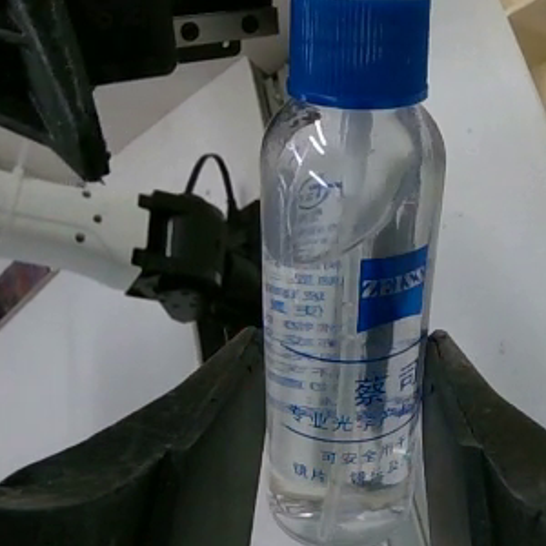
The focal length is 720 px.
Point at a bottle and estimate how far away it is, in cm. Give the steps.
Location: (353, 153)
Opposite edges: (262, 186), (441, 186)
Apparent span = 441 - 262 = 179 px
Physical span ≈ 2.9 cm
Distance from the camera = focal length * physical span / apparent span = 720 * 2.9 / 179 = 11.7 cm
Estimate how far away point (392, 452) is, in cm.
13.1
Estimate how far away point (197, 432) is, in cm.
9.0
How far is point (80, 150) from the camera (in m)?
0.146
